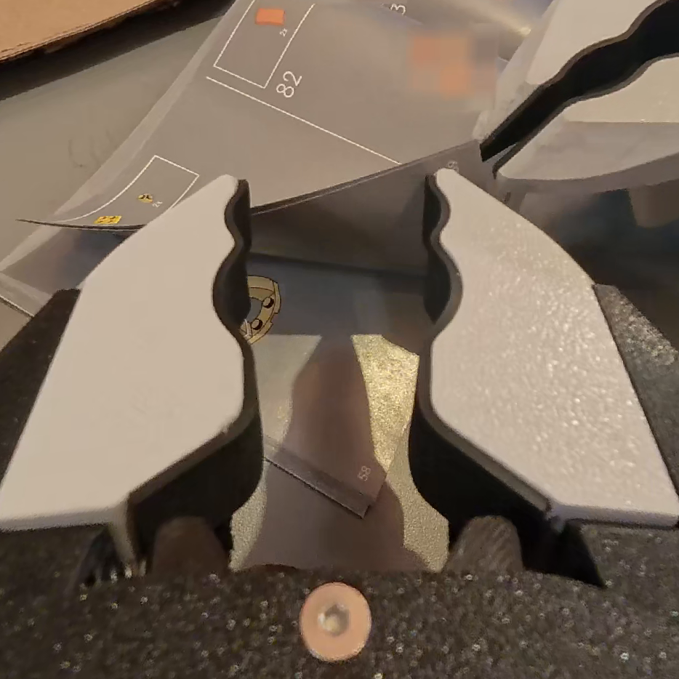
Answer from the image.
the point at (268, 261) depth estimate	0.188 meters.
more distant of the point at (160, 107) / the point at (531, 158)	The point at (160, 107).
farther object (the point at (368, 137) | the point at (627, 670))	The point at (368, 137).
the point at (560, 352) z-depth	0.083 meters.
